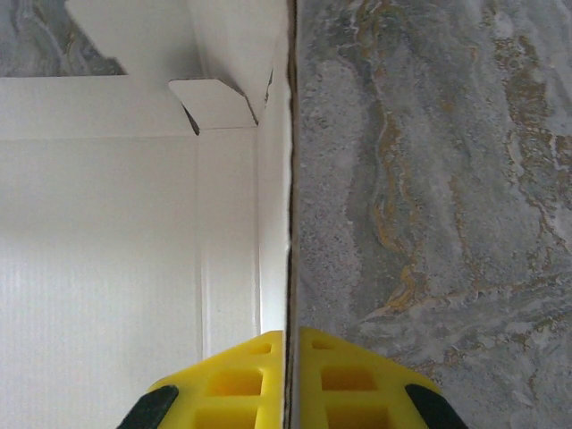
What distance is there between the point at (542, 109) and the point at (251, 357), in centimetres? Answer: roughly 24.9 centimetres
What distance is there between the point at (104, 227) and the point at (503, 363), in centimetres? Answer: roughly 26.5 centimetres
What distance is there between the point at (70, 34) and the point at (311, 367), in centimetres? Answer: roughly 25.3 centimetres
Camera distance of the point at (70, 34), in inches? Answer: roughly 8.7 inches
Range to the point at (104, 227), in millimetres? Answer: roughly 211 millimetres
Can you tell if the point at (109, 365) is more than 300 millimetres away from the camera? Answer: no
